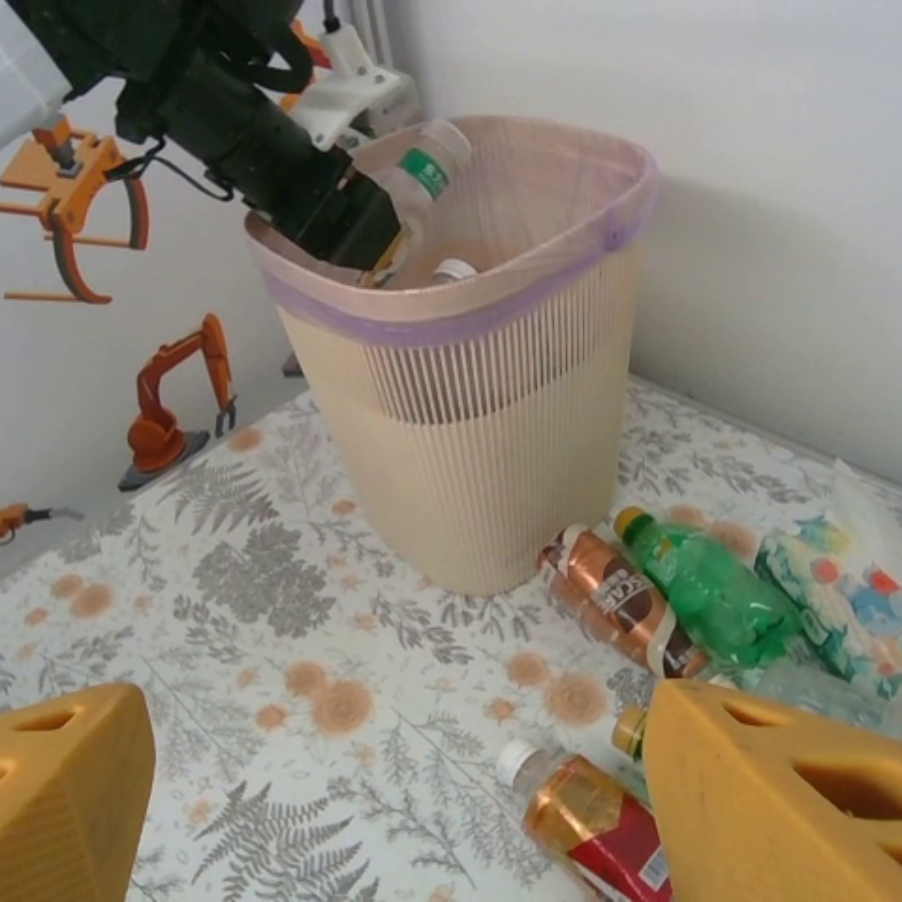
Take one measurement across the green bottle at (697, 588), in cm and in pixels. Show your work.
Physical span ≈ 6.0 cm
Endpoints: (674, 611), (733, 553)
Span in the image = √((733 − 674)² + (611 − 553)²) = 83 px
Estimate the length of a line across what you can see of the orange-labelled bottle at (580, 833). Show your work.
Physical span ≈ 5.5 cm
Endpoints: (558, 861), (620, 785)
Span in the image = √((620 − 558)² + (861 − 785)²) = 98 px
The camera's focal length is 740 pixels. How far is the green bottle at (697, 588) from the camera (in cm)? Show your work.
Depth = focal length × physical span / span in the image = 740 × 6.0 / 83 = 53.5 cm
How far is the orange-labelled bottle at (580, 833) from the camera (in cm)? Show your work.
Depth = focal length × physical span / span in the image = 740 × 5.5 / 98 = 41.5 cm
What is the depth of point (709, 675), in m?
0.49
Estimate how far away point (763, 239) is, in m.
0.64
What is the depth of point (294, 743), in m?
0.55
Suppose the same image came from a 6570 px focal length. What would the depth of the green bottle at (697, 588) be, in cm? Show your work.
Depth = focal length × physical span / span in the image = 6570 × 6.0 / 83 = 474.9 cm
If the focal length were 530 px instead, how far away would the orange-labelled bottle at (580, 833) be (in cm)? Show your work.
Depth = focal length × physical span / span in the image = 530 × 5.5 / 98 = 29.7 cm
